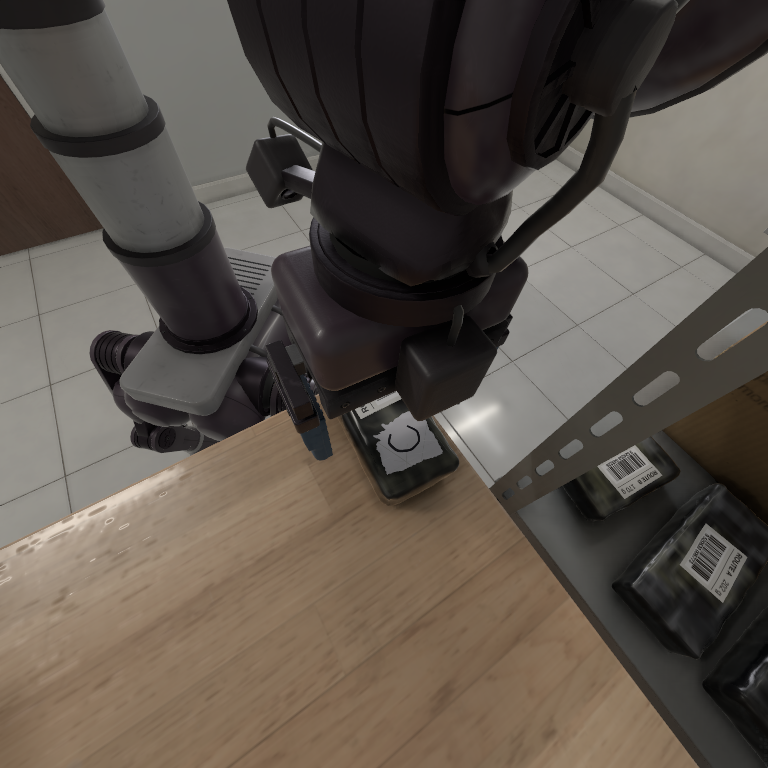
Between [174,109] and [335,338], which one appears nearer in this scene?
[335,338]

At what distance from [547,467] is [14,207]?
2320 millimetres

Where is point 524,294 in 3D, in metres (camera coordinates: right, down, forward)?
(0.675, -0.430, 1.669)

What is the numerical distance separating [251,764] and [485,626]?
0.146m

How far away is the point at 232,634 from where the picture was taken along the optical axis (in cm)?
21.0

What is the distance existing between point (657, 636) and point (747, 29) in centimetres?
44.8

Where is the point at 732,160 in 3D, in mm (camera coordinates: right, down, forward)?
(1664, -1067, 1659)

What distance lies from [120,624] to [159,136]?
1.740 ft

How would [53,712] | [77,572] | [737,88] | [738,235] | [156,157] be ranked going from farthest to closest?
[738,235] → [737,88] → [156,157] → [77,572] → [53,712]

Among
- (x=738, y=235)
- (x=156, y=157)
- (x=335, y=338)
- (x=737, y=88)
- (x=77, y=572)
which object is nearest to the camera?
(x=335, y=338)

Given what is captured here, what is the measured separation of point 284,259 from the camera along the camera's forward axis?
13.2cm

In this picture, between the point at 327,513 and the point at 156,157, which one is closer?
the point at 327,513

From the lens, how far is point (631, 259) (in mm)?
1841

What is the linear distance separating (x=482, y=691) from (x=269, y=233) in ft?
6.554

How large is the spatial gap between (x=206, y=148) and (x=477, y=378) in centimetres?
220.3

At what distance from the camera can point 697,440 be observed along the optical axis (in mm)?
429

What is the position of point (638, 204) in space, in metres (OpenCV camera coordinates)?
(1.508, -1.063, 2.058)

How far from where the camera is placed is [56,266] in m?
1.628

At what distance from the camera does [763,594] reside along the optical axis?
369mm

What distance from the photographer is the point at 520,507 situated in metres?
0.384

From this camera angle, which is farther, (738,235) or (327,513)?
(738,235)

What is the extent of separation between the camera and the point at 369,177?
0.100 m

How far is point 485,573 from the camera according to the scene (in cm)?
23.3
